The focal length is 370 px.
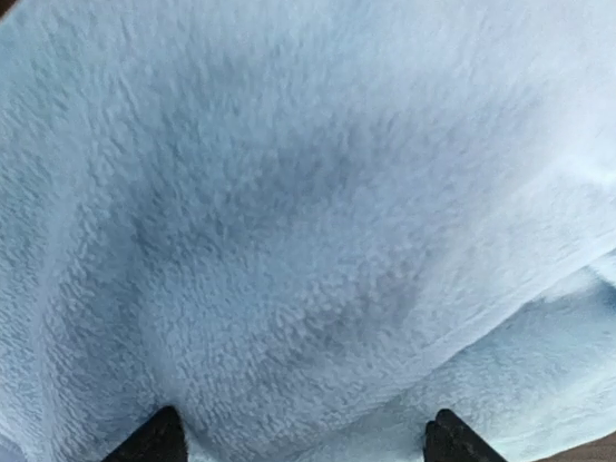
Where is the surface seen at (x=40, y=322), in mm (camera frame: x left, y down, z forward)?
(69, 23, 78)

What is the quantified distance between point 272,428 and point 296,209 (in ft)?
0.177

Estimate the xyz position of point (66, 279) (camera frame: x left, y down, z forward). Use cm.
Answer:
(5.9, 1.2, 7.8)

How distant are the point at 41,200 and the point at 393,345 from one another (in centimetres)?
9.4

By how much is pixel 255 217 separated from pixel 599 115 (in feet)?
0.344

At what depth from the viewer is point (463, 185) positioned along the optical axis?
0.086 m

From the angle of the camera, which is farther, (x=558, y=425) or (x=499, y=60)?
(x=558, y=425)

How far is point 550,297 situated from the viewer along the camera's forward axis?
99 millimetres

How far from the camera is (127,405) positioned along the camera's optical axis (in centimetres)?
8.3

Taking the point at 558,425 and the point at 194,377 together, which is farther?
the point at 558,425

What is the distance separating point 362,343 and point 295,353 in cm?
1.6

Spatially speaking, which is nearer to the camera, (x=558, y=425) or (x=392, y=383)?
(x=392, y=383)

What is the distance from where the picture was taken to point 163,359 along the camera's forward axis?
0.082 metres

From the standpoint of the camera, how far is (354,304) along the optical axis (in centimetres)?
8.2

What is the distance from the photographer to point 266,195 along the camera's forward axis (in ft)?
0.272

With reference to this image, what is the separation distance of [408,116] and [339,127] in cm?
1.7

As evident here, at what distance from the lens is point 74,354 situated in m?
0.079

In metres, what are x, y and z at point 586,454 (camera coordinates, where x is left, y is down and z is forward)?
(-0.130, 0.103, 0.119)

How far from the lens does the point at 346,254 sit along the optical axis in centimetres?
8.2

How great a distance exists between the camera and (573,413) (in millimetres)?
110
